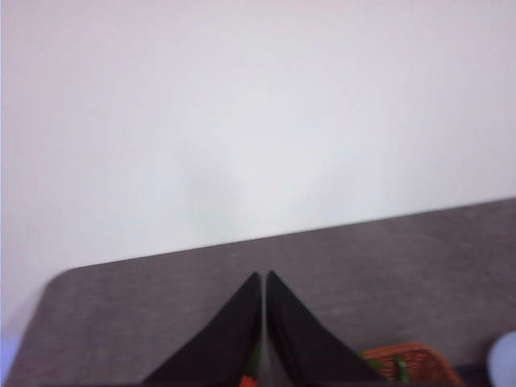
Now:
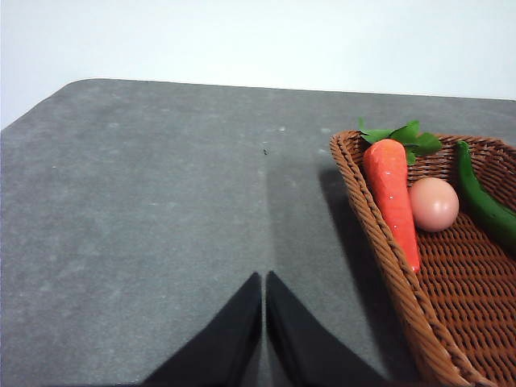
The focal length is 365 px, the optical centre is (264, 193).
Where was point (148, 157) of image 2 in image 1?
out of view
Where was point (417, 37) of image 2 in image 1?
[348, 185]
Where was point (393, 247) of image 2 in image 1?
out of view
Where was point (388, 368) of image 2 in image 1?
out of view
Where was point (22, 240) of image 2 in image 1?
out of view
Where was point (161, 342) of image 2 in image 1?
out of view
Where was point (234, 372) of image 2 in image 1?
on the gripper
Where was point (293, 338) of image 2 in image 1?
on the gripper
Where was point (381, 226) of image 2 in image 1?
out of view
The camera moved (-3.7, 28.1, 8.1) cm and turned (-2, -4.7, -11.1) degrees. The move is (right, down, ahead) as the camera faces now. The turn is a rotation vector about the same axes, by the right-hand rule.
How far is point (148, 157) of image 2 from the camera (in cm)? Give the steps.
Match in image 1: out of view, so can't triangulate
Estimated depth ≈ 44.4 cm
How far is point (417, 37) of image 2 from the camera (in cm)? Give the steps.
Match in image 1: (348, 185)
Lens distortion: small
Corrected for the turn = (348, 185) rotated by (2, 4.7, 11.1) degrees = (381, 192)
Disparity in y = 192 - 37 = 155 px
Pixels from centre = 192 - 193 = -1 px
Depth = (focal length · move down - pixels from centre · move ahead) / disparity = (365 · 28.1 - (-1) · 8.1) / 155 = (10256.5 - (-8.1)) / 155 = 10264.6 / 155 = 66.2 cm
